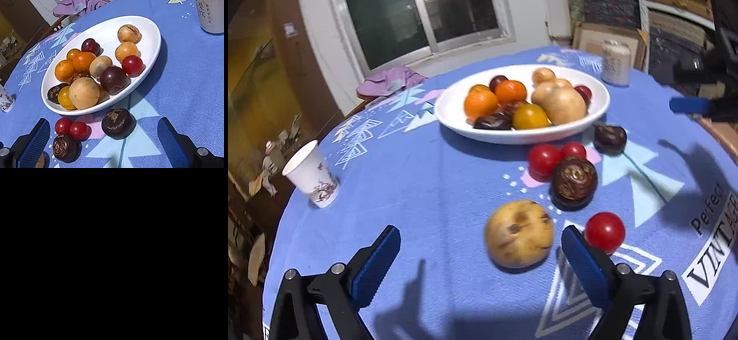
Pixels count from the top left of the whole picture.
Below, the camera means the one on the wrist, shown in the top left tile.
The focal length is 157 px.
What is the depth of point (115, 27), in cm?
35.3
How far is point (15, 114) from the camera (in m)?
0.37
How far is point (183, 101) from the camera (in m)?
0.18
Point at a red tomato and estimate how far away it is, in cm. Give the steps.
Position in the image: (131, 64)
Endpoints: (125, 72), (140, 57)
Size in pixels = sqrt((140 - 125)^2 + (72 - 57)^2) = 21 px
True size: about 3.1 cm
Depth = focal length * true size / size in pixels = 157 * 3.1 / 21 = 23.2 cm
